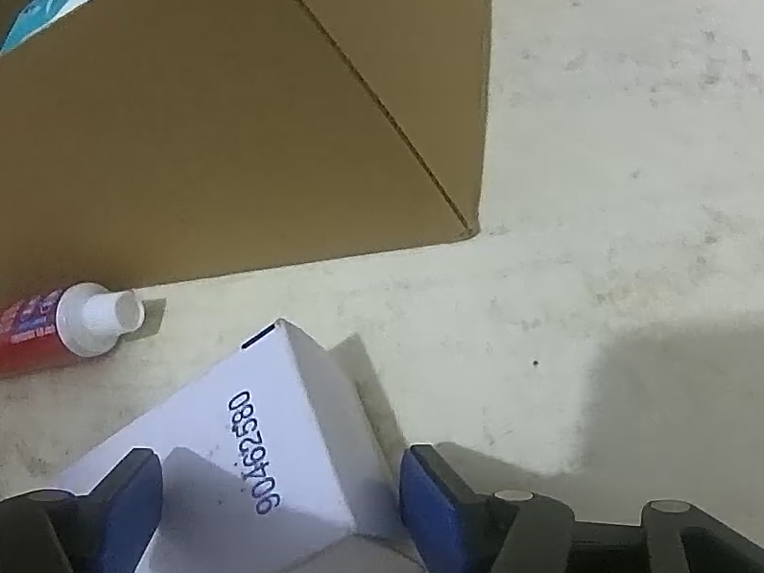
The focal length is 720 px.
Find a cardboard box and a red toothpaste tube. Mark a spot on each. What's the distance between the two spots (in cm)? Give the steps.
Cardboard box: at (278, 94), depth ≈ 16.0 cm
Red toothpaste tube: at (71, 323), depth ≈ 24.8 cm
Difference across the image ≈ 9.4 cm
Depth difference = 24.8 - 16.0 = 8.8 cm
Straight-line distance = √(difference across the image² + depth difference²) = √(9.4² + 8.8²) = 12.9 cm
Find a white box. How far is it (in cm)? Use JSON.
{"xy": [251, 558], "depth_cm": 12.3}
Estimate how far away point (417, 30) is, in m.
0.18
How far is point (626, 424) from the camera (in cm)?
14.0
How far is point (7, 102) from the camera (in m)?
0.18
